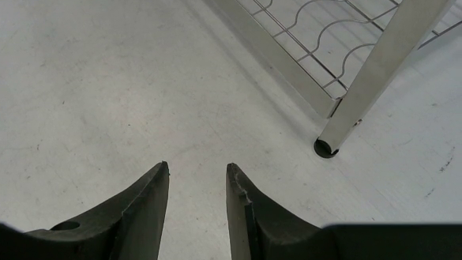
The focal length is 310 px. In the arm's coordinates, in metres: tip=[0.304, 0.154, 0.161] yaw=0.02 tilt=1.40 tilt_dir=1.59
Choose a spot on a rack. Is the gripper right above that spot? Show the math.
Rack: at (313, 5)
Going straight down, the gripper lands at: (206, 235)
Error right in the picture ≈ 0.137 m
Error up in the picture ≈ 0.286 m
Picture right, in the arm's axes = (cos(yaw), sin(yaw)) = (cos(0.02), sin(0.02)) = (1.000, 0.020)
Picture up, in the arm's axes = (-sin(yaw), cos(yaw)) = (-0.020, 1.000)
Move = error right × picture right + error up × picture up = 0.137 × (1.000, 0.020) + 0.286 × (-0.020, 1.000) = (0.131, 0.289) m
Goal = tip + move = (0.304, 0.154) + (0.131, 0.289) = (0.435, 0.443) m
Length of the move = √(0.131² + 0.289²) = 0.317 m
Lined up (within 0.02 m)? 0.317 ≥ 0.02, so no
